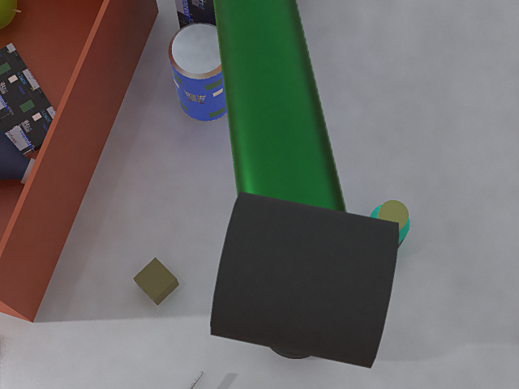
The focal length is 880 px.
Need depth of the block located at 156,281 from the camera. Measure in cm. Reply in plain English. The range from the camera to the block located at 156,281 is 93.9 centimeters.
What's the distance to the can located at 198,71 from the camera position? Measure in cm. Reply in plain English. The can located at 198,71 sits 91.6 centimeters from the camera.
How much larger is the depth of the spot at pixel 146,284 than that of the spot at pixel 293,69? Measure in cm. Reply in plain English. The depth offset of the spot at pixel 146,284 relative to the spot at pixel 293,69 is 52.4 centimeters.
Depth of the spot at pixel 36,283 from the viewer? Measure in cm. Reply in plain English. From where the picture was taken, the spot at pixel 36,283 is about 93.2 centimeters away.
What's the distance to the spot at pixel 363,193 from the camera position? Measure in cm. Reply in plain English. The estimated depth of the spot at pixel 363,193 from the camera is 100.3 centimeters.
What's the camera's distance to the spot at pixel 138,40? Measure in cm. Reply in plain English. The spot at pixel 138,40 appears at a camera distance of 102.8 centimeters.
